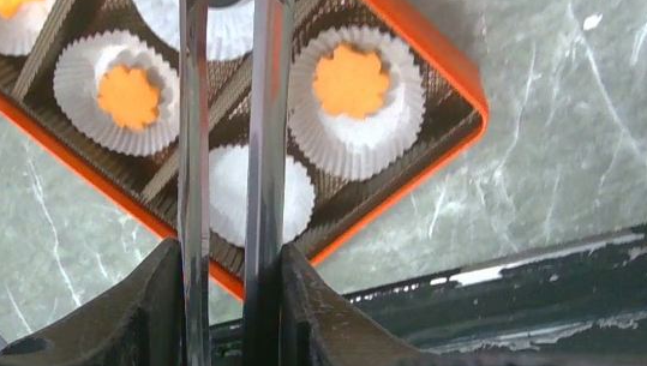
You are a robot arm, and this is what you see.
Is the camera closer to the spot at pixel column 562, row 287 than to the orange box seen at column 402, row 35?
no

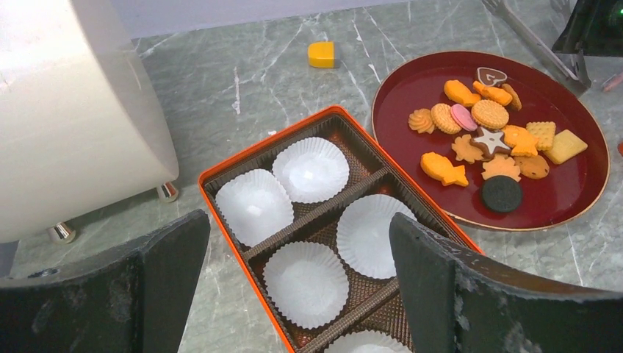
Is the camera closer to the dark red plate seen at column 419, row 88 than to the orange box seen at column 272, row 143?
no

